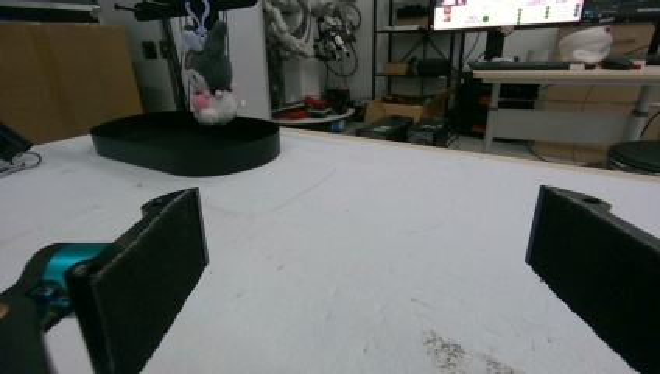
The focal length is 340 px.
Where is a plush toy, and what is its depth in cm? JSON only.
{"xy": [207, 66], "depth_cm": 43.4}
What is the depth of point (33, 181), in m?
0.38
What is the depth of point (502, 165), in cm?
36.8
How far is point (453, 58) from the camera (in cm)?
283.5
